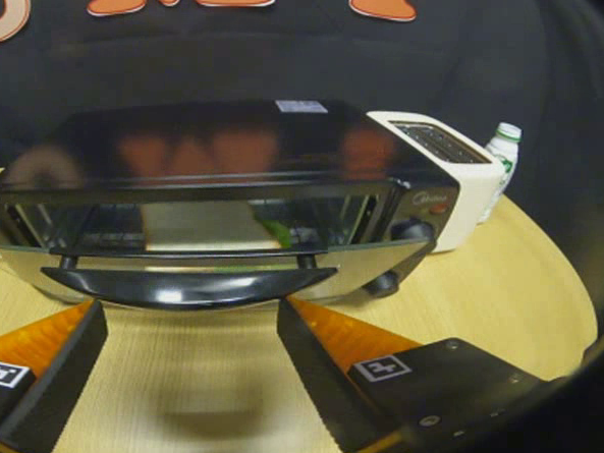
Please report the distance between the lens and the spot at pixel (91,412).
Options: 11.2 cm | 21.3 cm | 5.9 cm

21.3 cm

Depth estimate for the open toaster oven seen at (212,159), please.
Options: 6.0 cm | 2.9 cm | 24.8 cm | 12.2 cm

24.8 cm

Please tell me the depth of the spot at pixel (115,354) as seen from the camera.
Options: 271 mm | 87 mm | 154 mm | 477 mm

271 mm

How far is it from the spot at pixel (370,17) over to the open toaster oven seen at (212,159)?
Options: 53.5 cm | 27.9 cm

53.5 cm

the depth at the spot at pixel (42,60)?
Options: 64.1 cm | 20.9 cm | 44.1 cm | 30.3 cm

44.1 cm

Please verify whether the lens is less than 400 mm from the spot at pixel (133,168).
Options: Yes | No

Yes

